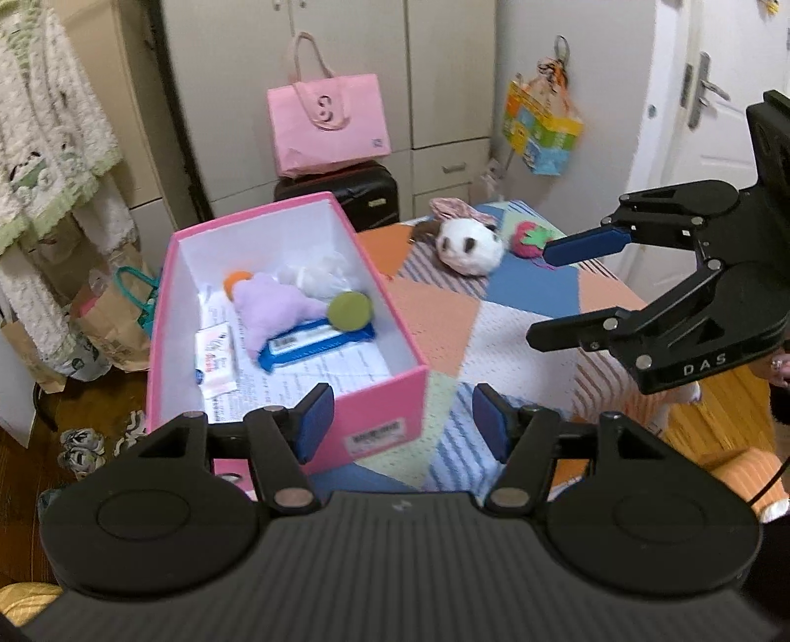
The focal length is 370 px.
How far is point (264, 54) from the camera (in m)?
0.809
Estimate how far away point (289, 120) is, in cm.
89.3
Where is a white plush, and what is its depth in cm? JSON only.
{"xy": [469, 245], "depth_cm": 43.1}
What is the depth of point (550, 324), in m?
0.173
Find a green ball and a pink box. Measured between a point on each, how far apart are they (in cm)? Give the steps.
Green ball: at (349, 310), depth ≈ 36.9 cm
Pink box: at (380, 400), depth ≈ 24.6 cm
Difference in the image plane ≈ 7.0 cm
Depth difference = 36.9 − 24.6 = 12.3 cm
Total distance = √(difference in the image plane² + depth difference²) = √(7.0² + 12.3²) = 14.2 cm
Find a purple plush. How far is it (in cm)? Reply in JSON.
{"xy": [274, 309], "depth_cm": 36.8}
